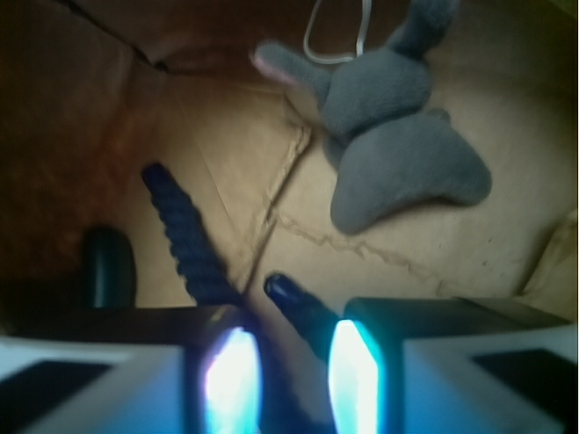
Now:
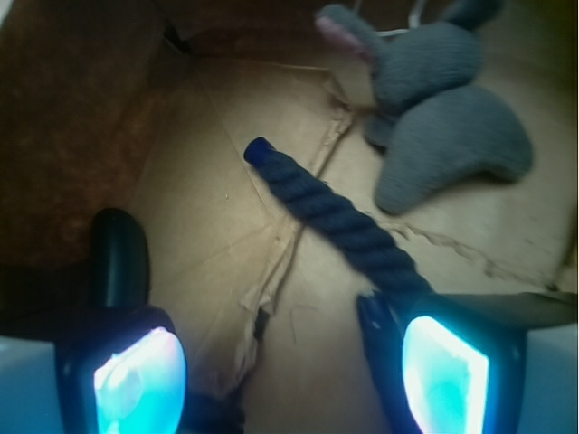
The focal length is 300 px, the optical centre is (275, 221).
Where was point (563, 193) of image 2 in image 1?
[526, 215]
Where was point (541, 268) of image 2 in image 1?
[494, 293]
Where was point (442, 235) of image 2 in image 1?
[395, 255]
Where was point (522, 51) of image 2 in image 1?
[493, 59]
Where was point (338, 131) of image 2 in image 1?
[296, 151]
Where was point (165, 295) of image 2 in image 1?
[147, 299]
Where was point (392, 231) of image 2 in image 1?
[347, 249]
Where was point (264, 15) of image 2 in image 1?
[227, 32]
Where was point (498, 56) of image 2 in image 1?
[466, 66]
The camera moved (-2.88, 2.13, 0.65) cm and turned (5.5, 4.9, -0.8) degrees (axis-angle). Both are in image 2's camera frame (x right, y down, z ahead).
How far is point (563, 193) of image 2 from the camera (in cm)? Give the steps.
Same point in image 1: (526, 215)
Lens distortion: too large to triangulate
Estimated depth: about 10.9 cm
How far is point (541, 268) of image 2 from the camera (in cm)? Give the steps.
Same point in image 1: (494, 293)
Lens distortion: too large to triangulate
Estimated depth: about 10.7 cm
